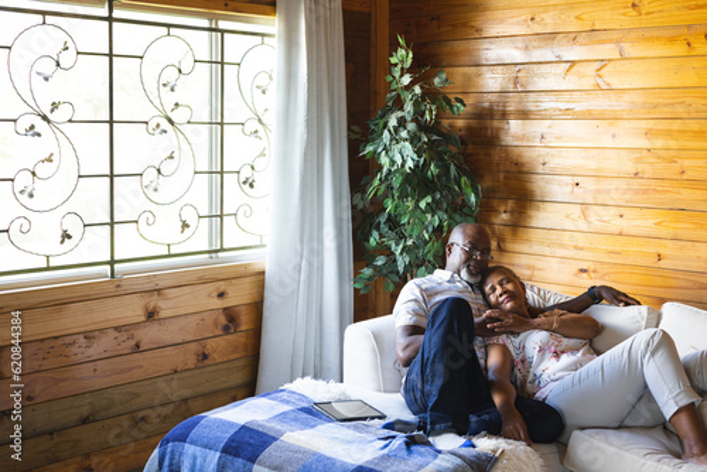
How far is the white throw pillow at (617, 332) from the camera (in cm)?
292.6
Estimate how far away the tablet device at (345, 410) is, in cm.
252.3
